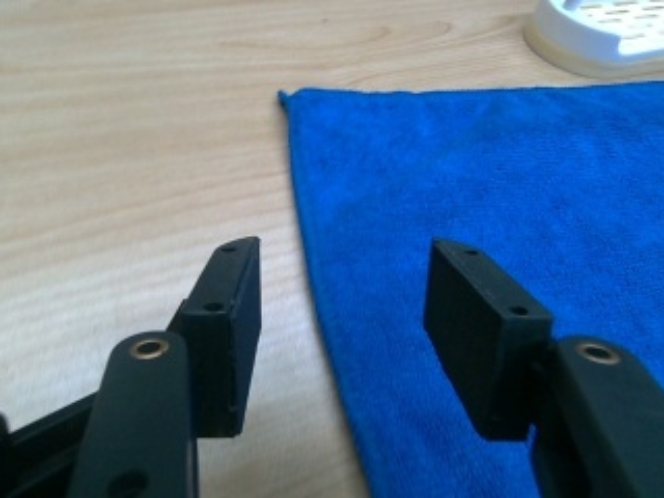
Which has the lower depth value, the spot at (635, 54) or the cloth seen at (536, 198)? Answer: For the spot at (635, 54) versus the cloth seen at (536, 198), closer to the camera is the cloth seen at (536, 198).
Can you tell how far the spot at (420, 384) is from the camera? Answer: Looking through the camera, the spot at (420, 384) is about 14.4 centimeters away.
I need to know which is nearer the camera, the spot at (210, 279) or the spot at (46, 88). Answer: Depth-wise, of the spot at (210, 279) and the spot at (46, 88), the nearer is the spot at (210, 279).
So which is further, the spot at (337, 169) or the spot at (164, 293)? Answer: Comparing the spot at (164, 293) and the spot at (337, 169), the more distant object is the spot at (337, 169).
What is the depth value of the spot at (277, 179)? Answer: From where the picture was taken, the spot at (277, 179) is about 18.7 centimeters away.
